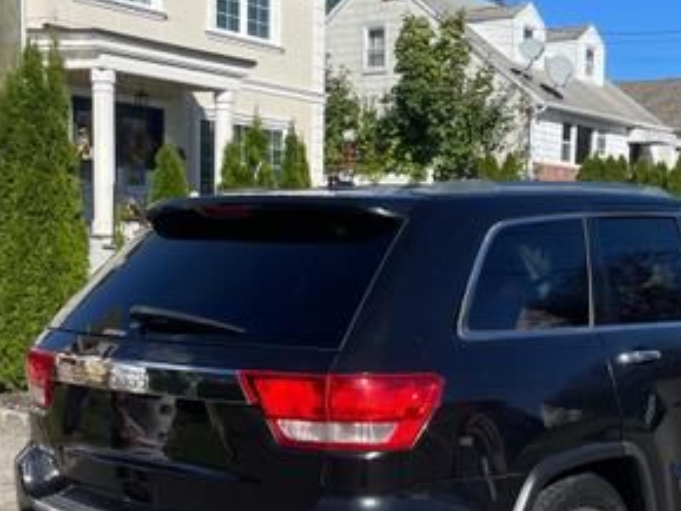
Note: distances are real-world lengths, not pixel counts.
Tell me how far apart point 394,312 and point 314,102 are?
24672 mm

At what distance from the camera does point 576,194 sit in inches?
180

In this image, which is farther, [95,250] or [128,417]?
[95,250]

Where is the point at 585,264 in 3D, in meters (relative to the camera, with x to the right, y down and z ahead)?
(0.89, 0.03, 4.41)

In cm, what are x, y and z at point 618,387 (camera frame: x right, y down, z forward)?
(96, 45, 417)

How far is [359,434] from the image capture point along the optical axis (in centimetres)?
346

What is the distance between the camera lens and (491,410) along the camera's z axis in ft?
12.1

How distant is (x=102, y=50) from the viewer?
69.3 feet

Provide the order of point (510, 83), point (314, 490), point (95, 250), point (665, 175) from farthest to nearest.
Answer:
point (510, 83) → point (665, 175) → point (95, 250) → point (314, 490)

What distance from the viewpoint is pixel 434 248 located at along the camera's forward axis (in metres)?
3.84

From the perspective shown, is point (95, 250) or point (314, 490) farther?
point (95, 250)

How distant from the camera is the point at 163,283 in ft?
13.7

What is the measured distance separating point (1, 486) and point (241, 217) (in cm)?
426

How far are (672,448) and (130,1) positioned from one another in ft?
67.6

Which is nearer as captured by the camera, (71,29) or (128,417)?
(128,417)

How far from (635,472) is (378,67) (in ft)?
119

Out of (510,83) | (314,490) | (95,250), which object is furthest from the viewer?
(510,83)

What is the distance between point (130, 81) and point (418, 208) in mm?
20086

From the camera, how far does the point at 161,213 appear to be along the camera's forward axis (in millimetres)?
4453

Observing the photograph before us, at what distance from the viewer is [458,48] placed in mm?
31238

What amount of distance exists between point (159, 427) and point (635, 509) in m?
1.72

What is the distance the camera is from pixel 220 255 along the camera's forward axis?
4131mm

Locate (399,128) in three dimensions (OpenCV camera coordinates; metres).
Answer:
(1.50, -3.18, 31.33)
